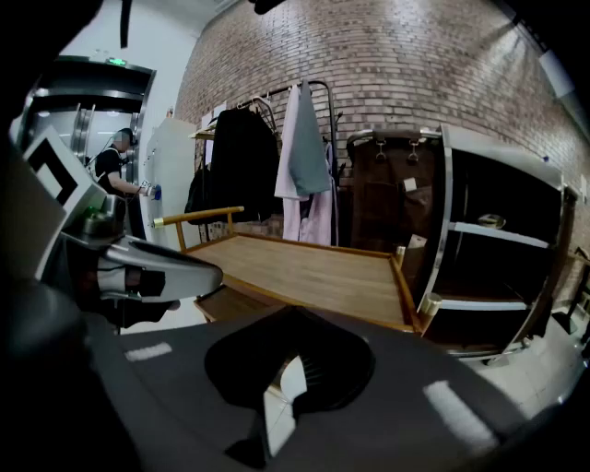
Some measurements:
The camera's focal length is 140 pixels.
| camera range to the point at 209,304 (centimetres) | 47 |
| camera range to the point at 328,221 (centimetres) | 54 |
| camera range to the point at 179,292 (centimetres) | 9 |
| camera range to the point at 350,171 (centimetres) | 79 |
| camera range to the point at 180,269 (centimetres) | 9 |
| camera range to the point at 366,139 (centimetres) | 39 |
